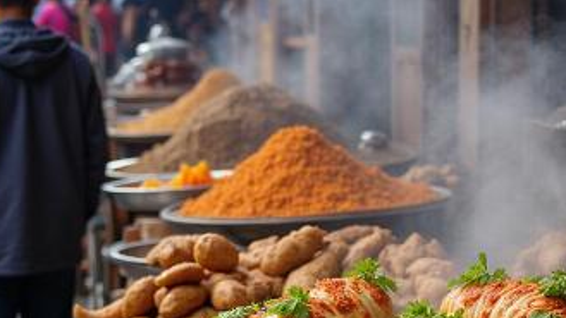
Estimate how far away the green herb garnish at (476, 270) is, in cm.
344.5
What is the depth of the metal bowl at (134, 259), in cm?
544.5
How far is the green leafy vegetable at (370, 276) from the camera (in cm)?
346.5
